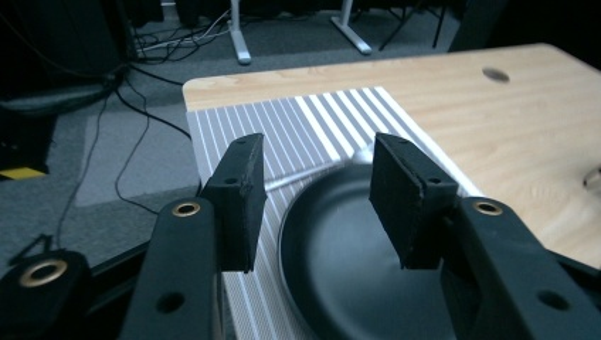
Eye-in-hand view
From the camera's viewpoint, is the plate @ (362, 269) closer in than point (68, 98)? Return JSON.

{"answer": true}

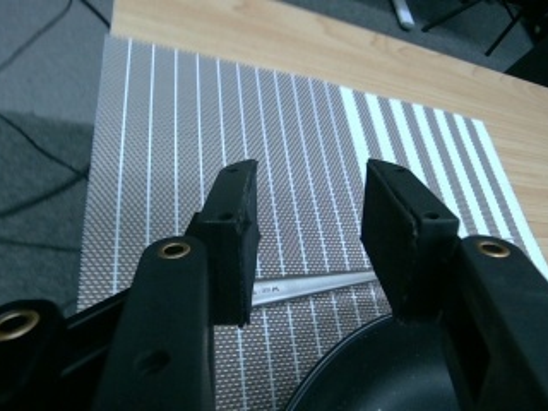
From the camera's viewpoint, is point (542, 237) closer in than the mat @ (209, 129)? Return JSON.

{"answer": false}

